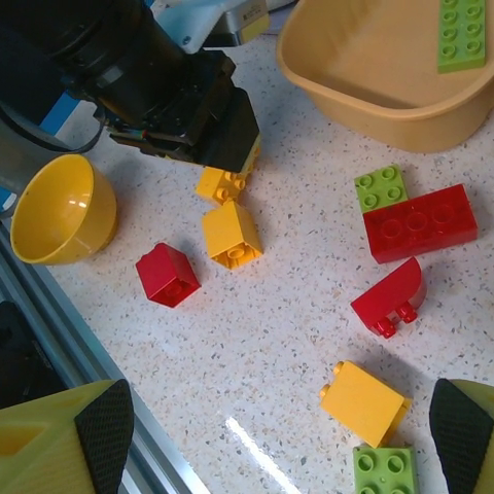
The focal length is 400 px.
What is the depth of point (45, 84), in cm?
56.6
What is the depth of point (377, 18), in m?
0.346
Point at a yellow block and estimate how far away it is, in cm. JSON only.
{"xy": [357, 400], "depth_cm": 22.4}
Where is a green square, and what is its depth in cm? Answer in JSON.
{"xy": [384, 470], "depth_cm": 21.7}
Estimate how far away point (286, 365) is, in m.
0.282
